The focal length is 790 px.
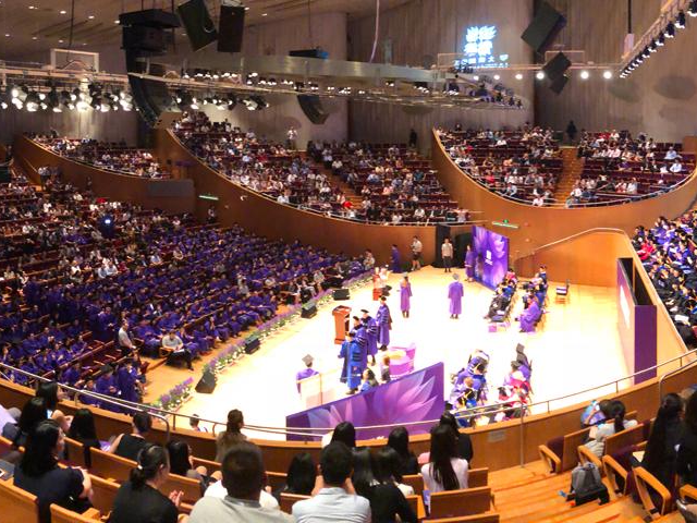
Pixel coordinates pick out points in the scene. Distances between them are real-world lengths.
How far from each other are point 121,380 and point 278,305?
7.25 metres

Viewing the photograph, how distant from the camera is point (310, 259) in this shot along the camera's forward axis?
23558 mm

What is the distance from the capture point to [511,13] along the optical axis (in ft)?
107

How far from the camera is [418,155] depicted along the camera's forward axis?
106 ft

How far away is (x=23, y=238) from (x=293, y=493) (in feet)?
61.8

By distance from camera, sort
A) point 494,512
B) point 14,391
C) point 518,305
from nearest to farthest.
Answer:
point 494,512 → point 14,391 → point 518,305

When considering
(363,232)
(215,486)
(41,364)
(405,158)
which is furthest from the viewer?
(405,158)

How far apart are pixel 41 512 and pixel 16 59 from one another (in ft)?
111

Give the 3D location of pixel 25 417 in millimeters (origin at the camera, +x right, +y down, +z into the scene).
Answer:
(-2116, 1025, 5270)

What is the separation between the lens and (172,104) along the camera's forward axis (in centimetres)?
1149

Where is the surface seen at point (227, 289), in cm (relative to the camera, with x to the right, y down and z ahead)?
(-287, 66, 1884)

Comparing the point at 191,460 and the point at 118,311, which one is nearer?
the point at 191,460

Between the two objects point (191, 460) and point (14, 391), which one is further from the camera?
point (14, 391)

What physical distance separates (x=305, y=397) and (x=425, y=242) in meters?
13.2

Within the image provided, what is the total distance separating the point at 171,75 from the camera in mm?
11462

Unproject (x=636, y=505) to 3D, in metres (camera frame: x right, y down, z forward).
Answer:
(1.91, 1.62, 5.19)

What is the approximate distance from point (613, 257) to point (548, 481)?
53.6 feet

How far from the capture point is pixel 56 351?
13237 millimetres

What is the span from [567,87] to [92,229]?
66.7ft

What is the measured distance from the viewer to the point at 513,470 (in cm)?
807

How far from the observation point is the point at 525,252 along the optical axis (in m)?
24.9

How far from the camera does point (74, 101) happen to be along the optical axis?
22.0 meters

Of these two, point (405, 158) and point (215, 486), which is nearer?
point (215, 486)
